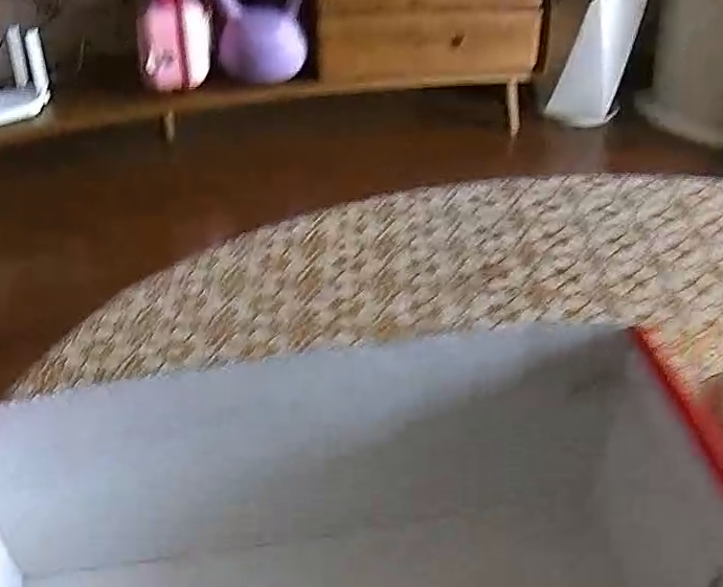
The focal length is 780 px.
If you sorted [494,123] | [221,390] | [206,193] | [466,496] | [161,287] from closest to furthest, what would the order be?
[221,390], [466,496], [161,287], [206,193], [494,123]

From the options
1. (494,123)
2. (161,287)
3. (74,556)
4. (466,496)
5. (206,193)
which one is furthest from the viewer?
(494,123)

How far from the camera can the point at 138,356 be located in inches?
17.98

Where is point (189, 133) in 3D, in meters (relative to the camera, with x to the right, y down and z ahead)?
(-0.396, -0.388, 1.808)

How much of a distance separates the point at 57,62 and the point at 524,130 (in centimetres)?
111.8

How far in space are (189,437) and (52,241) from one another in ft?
4.312

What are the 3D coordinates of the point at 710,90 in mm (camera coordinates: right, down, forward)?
(875, -545, 1810)

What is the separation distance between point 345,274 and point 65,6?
1.513m

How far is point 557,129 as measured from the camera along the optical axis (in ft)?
6.107

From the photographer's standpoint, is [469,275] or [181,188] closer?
[469,275]

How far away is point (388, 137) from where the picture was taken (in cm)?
178.4

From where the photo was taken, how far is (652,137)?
1872 mm

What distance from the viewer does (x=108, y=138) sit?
5.921 feet

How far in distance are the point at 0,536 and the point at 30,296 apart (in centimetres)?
114.2

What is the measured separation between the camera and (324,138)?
1780 mm

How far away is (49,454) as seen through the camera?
286 mm

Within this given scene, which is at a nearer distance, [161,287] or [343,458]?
[343,458]

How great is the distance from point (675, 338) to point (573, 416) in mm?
188

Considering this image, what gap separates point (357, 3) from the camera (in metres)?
1.548

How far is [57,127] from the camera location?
155.3cm

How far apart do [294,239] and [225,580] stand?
0.282 m

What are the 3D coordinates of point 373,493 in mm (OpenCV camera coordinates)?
(5, 87, 336)

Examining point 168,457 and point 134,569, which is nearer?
point 168,457
